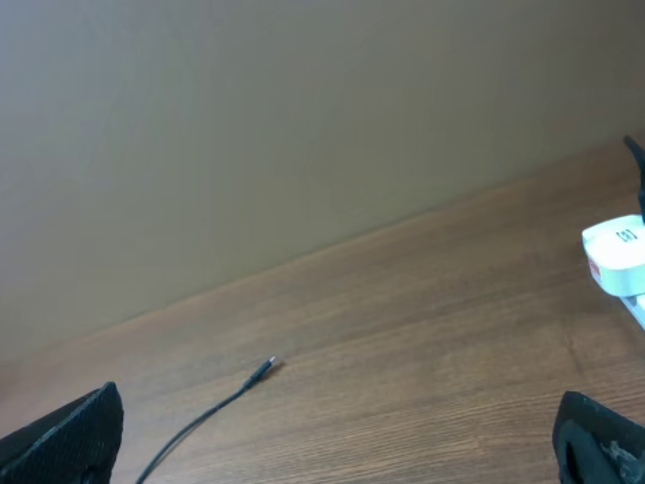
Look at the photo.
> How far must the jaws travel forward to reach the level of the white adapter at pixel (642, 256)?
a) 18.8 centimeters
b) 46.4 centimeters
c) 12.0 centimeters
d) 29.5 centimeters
a)
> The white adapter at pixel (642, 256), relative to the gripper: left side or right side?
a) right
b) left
a)
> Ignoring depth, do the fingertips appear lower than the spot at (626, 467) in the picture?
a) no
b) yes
a)
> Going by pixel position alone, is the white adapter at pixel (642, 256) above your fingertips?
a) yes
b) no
a)
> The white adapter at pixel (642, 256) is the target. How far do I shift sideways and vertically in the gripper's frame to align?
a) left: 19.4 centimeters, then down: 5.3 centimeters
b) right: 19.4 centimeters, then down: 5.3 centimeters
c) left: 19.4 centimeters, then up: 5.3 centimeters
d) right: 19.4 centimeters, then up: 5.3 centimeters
b)
